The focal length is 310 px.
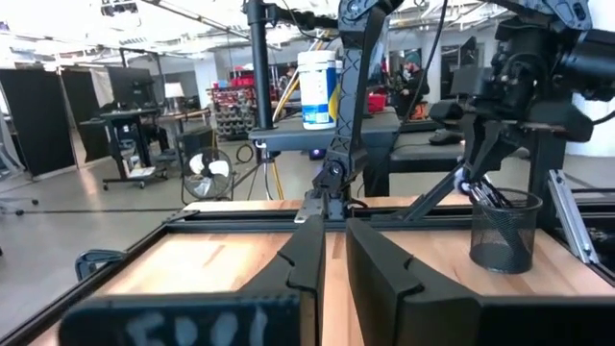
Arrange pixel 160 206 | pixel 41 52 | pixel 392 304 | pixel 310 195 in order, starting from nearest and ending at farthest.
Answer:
1. pixel 392 304
2. pixel 310 195
3. pixel 160 206
4. pixel 41 52

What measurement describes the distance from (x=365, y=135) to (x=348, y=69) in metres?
0.384

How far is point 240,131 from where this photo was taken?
507.6 centimetres

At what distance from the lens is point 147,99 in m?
4.062

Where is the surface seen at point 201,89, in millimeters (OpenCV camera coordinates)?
(-1820, -1434, 5181)

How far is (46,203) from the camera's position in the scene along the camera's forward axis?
369.1 cm

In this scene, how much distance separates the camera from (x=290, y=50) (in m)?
4.252

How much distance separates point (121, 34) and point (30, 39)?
4.228 ft

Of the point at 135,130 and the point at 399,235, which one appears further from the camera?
the point at 135,130

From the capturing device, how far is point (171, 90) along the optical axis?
4.472 metres

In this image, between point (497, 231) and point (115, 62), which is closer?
point (497, 231)

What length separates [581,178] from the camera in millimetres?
2686

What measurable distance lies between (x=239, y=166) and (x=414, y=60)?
275.3cm

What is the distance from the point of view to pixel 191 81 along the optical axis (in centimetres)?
519.1

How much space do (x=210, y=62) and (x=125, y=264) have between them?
520.8 cm

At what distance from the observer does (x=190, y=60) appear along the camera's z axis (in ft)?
16.783

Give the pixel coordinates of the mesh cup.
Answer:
[502, 231]

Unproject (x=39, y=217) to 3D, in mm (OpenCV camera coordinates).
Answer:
(-2853, 442, 3247)
